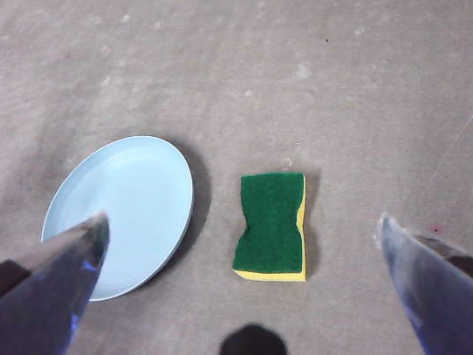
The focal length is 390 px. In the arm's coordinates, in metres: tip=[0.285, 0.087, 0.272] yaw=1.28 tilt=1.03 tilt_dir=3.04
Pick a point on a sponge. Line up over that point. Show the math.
Sponge: pixel (270, 254)
Going straight down, the gripper lands at: (334, 351)
Error right in the image ~ -0.044 m
Error up in the image ~ 0.076 m
Image right, in the arm's axes = (cos(yaw), sin(yaw)) = (cos(1.28), sin(1.28)) = (0.287, 0.958)
Image up, in the arm's axes = (-sin(yaw), cos(yaw)) = (-0.958, 0.287)
Move = error right * image right + error up * image up = -0.044 * (0.287, 0.958) + 0.076 * (-0.958, 0.287) = (-0.085, -0.020) m
New position = tip + move = (0.285, 0.087) + (-0.085, -0.020) = (0.200, 0.067) m
Length of the move = sqrt((-0.085)**2 + (-0.020)**2) = 0.087 m
Lined up before the move (within 0.02 m)? 0.087 >= 0.02, so no
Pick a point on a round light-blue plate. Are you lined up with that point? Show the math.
Round light-blue plate: pixel (136, 180)
Going straight down, the gripper lands at: (334, 351)
Error right in the image ~ -0.217 m
Error up in the image ~ 0.200 m
Image right, in the arm's axes = (cos(yaw), sin(yaw)) = (cos(1.28), sin(1.28)) = (0.287, 0.958)
Image up, in the arm's axes = (-sin(yaw), cos(yaw)) = (-0.958, 0.287)
Move = error right * image right + error up * image up = -0.217 * (0.287, 0.958) + 0.200 * (-0.958, 0.287) = (-0.254, -0.150) m
New position = tip + move = (0.285, 0.087) + (-0.254, -0.150) = (0.031, -0.063) m
Length of the move = sqrt((-0.254)**2 + (-0.150)**2) = 0.295 m
Lined up (within 0.02 m)? 0.295 >= 0.02, so no
